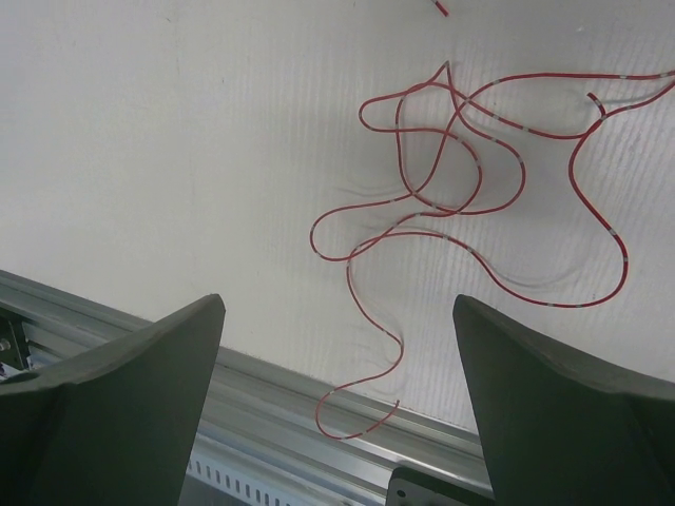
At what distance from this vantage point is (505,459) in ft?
0.343

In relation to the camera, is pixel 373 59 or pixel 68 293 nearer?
pixel 373 59

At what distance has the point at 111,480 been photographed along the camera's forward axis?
0.079m

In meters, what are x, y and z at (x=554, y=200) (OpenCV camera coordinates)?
(0.103, -0.028, 0.195)

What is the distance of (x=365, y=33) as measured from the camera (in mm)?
203

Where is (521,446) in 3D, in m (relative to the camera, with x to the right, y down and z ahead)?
(0.042, 0.044, 0.095)

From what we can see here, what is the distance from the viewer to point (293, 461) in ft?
1.096

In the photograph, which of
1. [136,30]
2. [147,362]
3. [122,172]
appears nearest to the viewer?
[147,362]

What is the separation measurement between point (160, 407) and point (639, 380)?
10.2cm

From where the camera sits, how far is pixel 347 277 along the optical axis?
0.823 feet

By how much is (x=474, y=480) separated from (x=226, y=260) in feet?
0.735

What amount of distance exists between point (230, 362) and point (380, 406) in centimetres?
12.4

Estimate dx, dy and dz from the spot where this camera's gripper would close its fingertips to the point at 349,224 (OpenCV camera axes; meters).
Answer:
(0.008, -0.038, 0.092)

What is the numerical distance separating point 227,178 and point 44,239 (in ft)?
0.728

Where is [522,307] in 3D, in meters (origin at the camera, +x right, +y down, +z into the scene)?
(0.098, 0.026, 0.218)

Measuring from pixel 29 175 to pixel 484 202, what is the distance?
36.6 centimetres

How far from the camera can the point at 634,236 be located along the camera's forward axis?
18.6 cm

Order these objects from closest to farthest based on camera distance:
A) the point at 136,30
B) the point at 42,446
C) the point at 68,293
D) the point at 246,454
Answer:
the point at 42,446 → the point at 136,30 → the point at 246,454 → the point at 68,293

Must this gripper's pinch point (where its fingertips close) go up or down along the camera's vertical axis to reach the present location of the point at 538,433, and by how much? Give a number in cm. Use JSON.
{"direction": "down", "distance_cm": 2.0}

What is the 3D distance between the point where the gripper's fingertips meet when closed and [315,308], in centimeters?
12.5

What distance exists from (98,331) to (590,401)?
418 mm

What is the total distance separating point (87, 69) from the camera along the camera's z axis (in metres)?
0.281

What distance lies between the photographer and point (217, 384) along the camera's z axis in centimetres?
34.1

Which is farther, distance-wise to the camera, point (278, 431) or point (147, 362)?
point (278, 431)

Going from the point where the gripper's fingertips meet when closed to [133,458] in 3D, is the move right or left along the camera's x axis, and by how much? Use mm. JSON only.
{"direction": "left", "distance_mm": 42}

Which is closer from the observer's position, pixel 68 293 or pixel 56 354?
pixel 68 293

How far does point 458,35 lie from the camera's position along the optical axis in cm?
18.7
